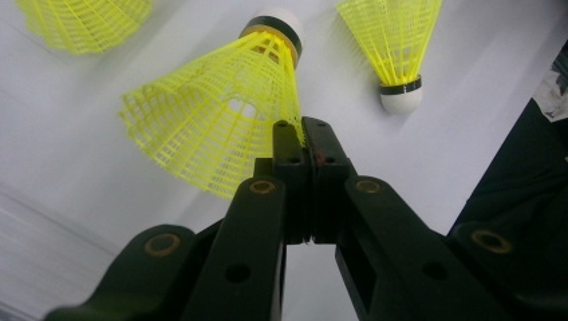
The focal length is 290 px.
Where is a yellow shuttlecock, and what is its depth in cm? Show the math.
Location: (82, 27)
Opposite edges: (28, 27), (138, 27)
Size in the image = 138 - 28 = 110 px
Real size ≈ 5.3 cm
Distance = focal length · real size / size in the image = 290 · 5.3 / 110 = 14.0 cm
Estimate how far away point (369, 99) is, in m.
0.21
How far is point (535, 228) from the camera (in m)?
0.29
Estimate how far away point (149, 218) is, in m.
0.17
